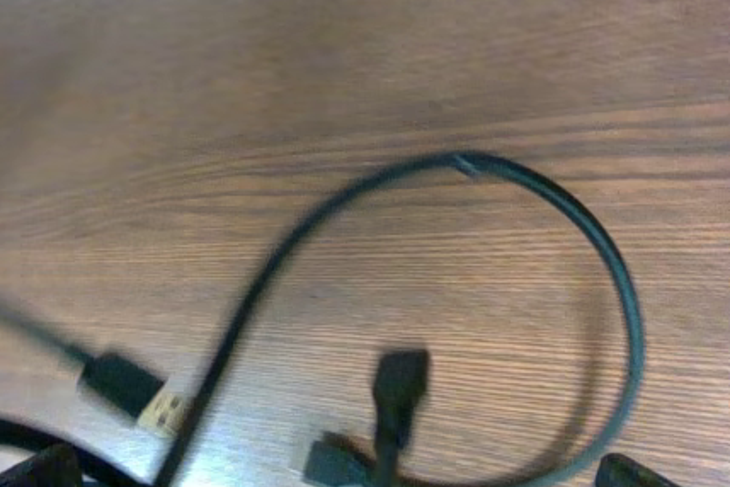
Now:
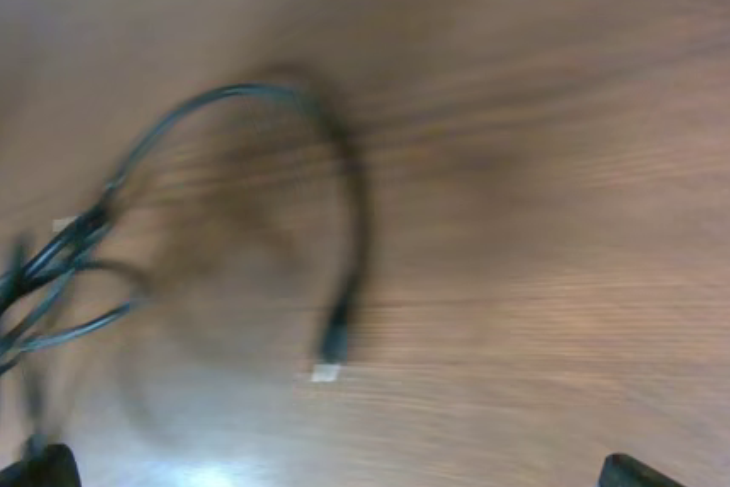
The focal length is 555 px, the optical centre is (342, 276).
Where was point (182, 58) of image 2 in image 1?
[276, 51]
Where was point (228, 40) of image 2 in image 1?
[337, 38]
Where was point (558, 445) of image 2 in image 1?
out of view
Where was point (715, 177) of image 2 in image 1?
out of view
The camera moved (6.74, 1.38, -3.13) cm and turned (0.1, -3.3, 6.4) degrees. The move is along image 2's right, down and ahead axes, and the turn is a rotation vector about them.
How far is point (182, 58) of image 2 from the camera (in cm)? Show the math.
In image 1: (276, 51)
Lens distortion: small
Without the rotation = (276, 51) rotated by (-0.1, 3.3, -6.4) degrees = (284, 60)
Parallax in x = 284 - 182 = 102 px
Pixels from centre = 284 - 342 = -58 px
Depth = (focal length * move right - pixels from centre * move ahead) / parallax = (555 * 6.74 - (-58) * (-3.13)) / 102 = (3740.7 - 181.54) / 102 = 3559.16 / 102 = 34.9 cm
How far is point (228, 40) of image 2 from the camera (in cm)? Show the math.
In image 1: (337, 38)
Lens distortion: small
Without the rotation = (337, 38) rotated by (-0.1, 3.3, -6.4) degrees = (342, 39)
Parallax in x = 342 - 228 = 114 px
Pixels from centre = 342 - 342 = 0 px
Depth = (focal length * move right - pixels from centre * move ahead) / parallax = (555 * 6.74 - 0 * (-3.13)) / 114 = (3740.7 - 0) / 114 = 3740.7 / 114 = 32.8 cm
